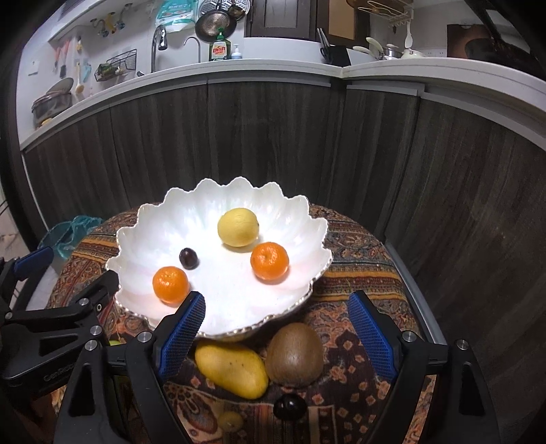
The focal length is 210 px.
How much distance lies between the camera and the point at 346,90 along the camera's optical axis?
540mm

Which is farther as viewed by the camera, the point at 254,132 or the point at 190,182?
the point at 190,182

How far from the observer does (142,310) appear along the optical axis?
178 millimetres

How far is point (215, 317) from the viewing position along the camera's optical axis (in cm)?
22.2

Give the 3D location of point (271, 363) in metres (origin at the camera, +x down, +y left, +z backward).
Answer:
(0.108, 0.005, -0.154)

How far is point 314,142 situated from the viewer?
67.9cm

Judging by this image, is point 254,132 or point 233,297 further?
point 254,132

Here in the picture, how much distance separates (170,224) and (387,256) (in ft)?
1.20

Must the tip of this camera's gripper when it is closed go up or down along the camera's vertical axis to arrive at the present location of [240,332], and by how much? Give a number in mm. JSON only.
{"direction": "down", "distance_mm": 37}

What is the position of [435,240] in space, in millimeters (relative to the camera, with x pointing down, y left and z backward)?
(10, -263, -278)

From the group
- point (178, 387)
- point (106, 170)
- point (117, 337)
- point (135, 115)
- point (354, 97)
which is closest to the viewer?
point (178, 387)

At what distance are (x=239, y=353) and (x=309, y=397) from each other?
0.08 meters

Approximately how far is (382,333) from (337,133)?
2.375 feet

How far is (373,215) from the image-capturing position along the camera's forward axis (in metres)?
0.48

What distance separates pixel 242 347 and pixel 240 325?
0.122ft

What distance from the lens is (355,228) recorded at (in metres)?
0.38

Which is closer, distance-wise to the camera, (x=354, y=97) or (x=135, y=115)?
(x=354, y=97)

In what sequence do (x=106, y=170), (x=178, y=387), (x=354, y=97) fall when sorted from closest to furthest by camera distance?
(x=178, y=387), (x=354, y=97), (x=106, y=170)

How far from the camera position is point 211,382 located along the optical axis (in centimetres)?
16.4

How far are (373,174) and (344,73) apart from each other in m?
0.36

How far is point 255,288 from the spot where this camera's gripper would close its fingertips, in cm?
13.6

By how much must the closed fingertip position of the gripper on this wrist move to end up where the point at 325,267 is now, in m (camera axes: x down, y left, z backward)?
(-0.003, -0.049, -0.080)

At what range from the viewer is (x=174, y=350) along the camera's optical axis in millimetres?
70

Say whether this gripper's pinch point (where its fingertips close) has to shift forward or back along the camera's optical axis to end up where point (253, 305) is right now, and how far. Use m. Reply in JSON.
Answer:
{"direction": "forward", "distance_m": 0.110}

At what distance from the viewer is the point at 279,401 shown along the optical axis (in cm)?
14.3

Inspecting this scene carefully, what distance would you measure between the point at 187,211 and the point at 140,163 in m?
0.54

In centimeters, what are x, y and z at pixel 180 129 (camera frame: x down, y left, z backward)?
(-35.8, 33.1, -60.4)
